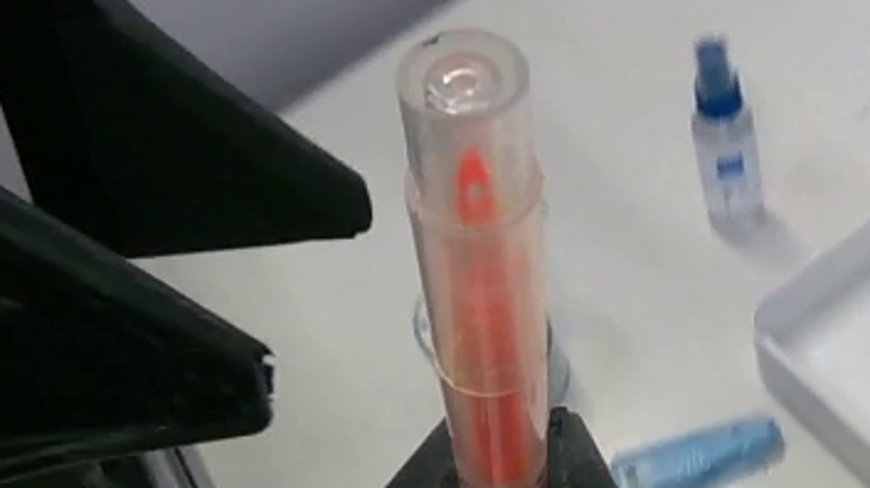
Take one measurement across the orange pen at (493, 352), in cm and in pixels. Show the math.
Actual size ~ 1.3 cm
Opposite edges: (435, 357), (545, 348)
Apparent size = sqrt((545 - 435)**2 + (357 - 348)**2) = 110 px
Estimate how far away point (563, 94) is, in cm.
64.2
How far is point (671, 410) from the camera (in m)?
0.498
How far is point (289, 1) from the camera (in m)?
0.707
